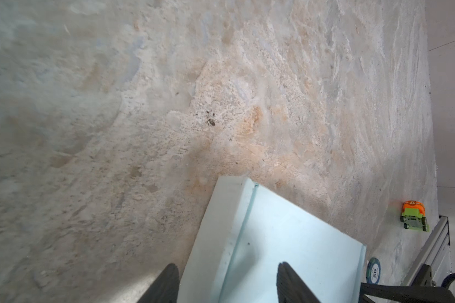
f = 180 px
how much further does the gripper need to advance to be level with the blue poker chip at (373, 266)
It's 11.7 cm.
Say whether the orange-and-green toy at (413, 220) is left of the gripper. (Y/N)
N.
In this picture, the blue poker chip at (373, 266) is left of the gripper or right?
Right!
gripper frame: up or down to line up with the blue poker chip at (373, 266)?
In the tool frame, the vertical direction toward the blue poker chip at (373, 266) is down.
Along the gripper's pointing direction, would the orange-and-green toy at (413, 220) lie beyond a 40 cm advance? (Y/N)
N.
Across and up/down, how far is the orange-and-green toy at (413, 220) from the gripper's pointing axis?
Move the gripper 33.2 cm to the right and 13.3 cm down.
